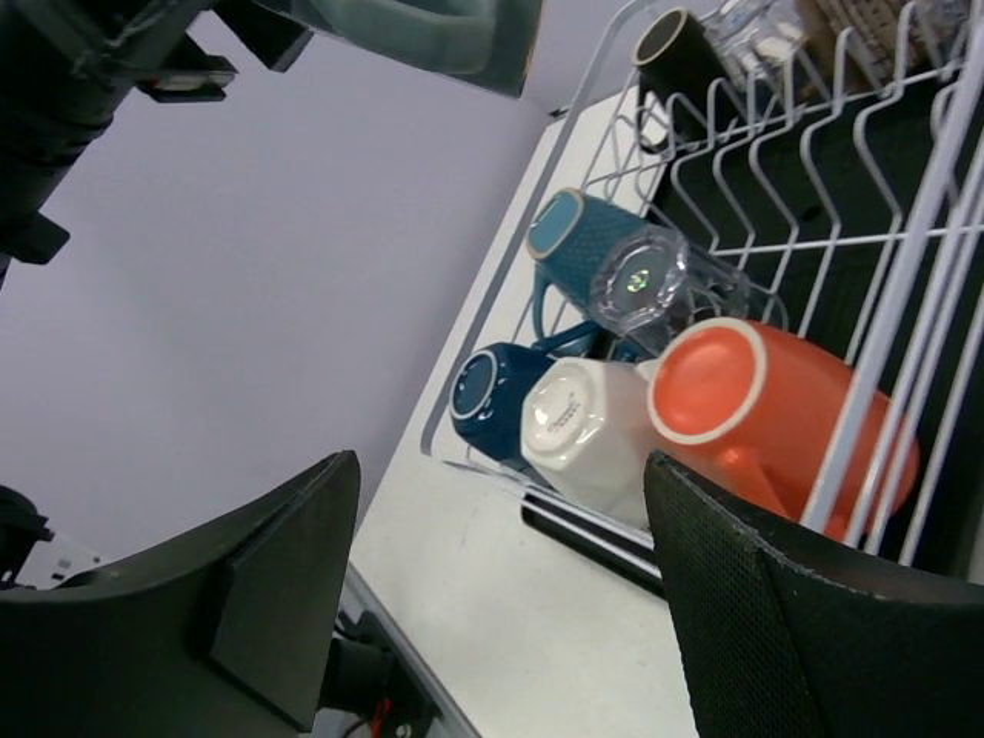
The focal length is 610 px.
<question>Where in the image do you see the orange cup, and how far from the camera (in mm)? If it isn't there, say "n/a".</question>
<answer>(769, 406), 222 millimetres</answer>
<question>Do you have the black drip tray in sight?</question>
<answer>Yep</answer>
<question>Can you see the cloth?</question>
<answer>Nope</answer>
